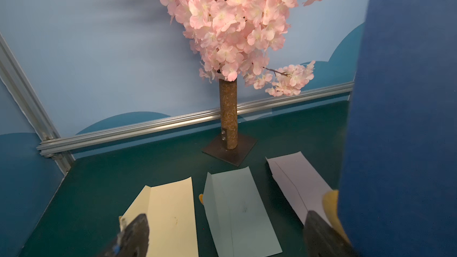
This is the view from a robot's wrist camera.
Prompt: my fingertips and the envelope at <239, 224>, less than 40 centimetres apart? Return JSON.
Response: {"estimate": true}

